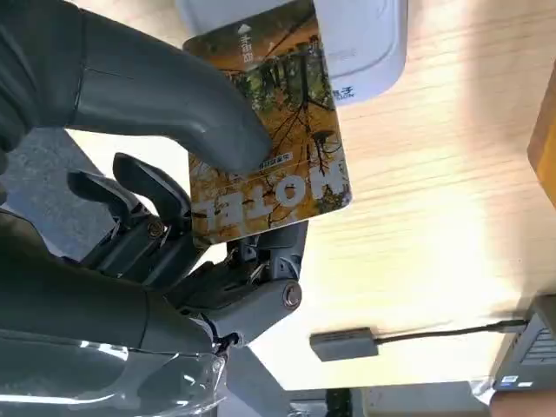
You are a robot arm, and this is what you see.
**Of the two, the point at (418,135) and the white card sensor seen at (344,38), which is closest to the camera?**
white card sensor seen at (344,38)

**How far is the point at (362,294) located from the point at (540,160) in millimetres? Number only.**
200

**Estimate the true distance between the point at (418,135) and the white card sensor seen at (344,38). I need it in millimetres. Number only.**
93

**At what distance from the camera does the point at (453,47) appear in millimetres? Number only.**
192

**how far away is the point at (526,302) from the camera in this shot
I need it in millimetres. Number only.**
367

